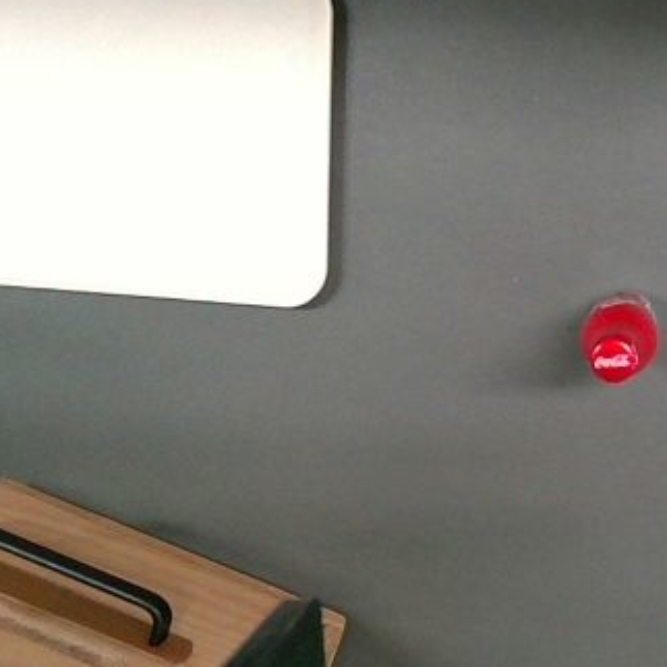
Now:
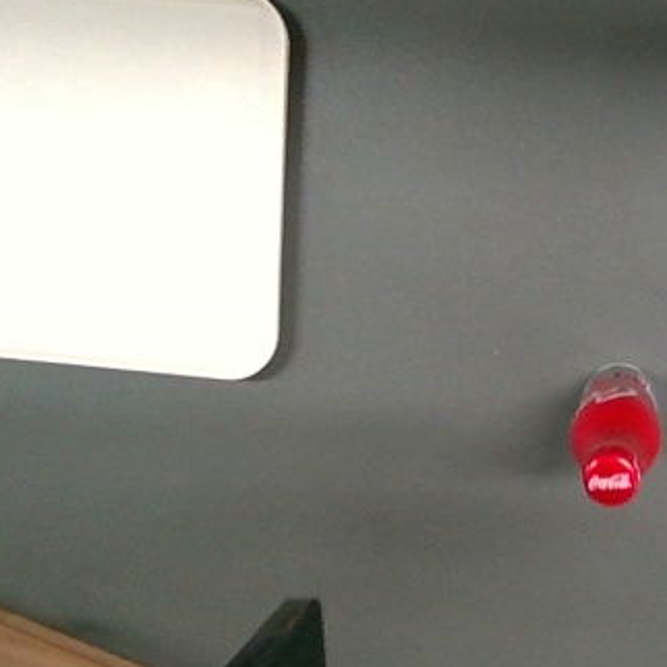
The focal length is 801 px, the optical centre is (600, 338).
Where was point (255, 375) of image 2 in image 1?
[307, 304]
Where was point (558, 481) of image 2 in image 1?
[572, 394]
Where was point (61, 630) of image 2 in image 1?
[144, 531]
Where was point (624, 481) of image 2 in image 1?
[624, 361]
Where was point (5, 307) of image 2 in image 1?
[91, 249]
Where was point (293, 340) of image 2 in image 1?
[340, 273]
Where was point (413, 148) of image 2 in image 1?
[441, 102]
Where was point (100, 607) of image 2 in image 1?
[177, 511]
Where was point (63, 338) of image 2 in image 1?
[141, 275]
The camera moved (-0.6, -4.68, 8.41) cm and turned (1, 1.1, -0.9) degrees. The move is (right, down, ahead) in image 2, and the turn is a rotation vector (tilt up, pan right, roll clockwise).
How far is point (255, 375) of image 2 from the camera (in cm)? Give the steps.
Match in image 1: (307, 304)
Lens distortion: small
With the camera's turn undone = (307, 304) rotated by (-1, -1.1, 0.9) degrees = (290, 313)
Disparity in y = 313 - 375 = -62 px
Pixels from centre = 313 - 338 = -25 px
Depth = (focal length · move down - pixels from centre · move ahead) / disparity = (801 · (-4.68) - (-25) · 8.41) / (-62) = (-3748.68 - (-210.25)) / (-62) = -3538.43 / (-62) = 57.1 cm
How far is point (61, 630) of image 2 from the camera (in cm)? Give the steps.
Match in image 1: (144, 531)
Lens distortion: too large to triangulate
Estimated depth ≈ 60.3 cm
